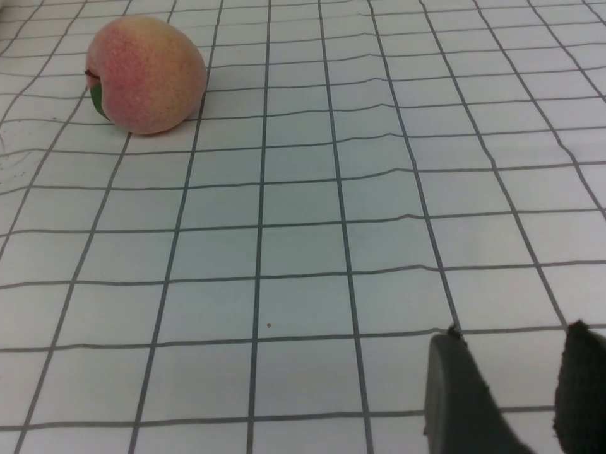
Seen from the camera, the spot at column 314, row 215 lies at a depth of 13.1 inches.
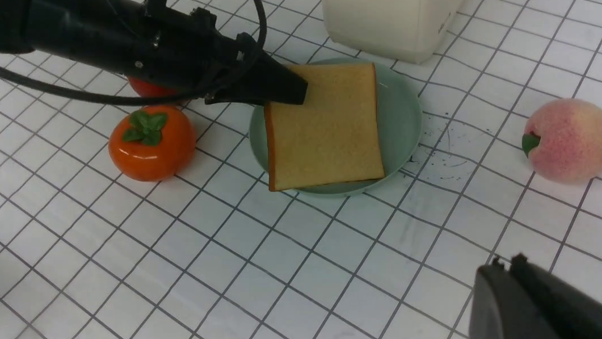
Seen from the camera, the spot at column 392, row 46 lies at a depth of 22.6 inches.
